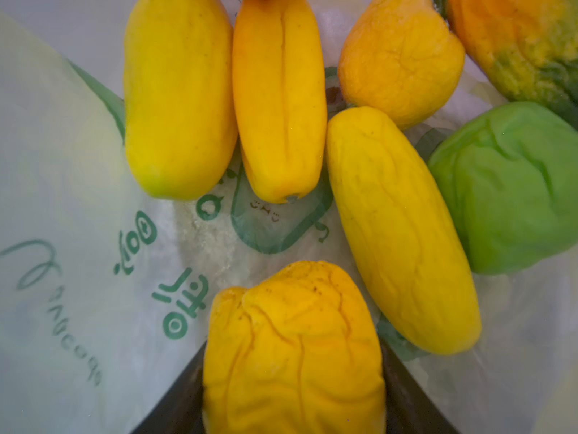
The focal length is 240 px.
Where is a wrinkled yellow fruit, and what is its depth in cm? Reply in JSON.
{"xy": [293, 349], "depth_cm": 6.5}
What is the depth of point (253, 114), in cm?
11.4
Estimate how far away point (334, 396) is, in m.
0.062
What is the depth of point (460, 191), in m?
0.113
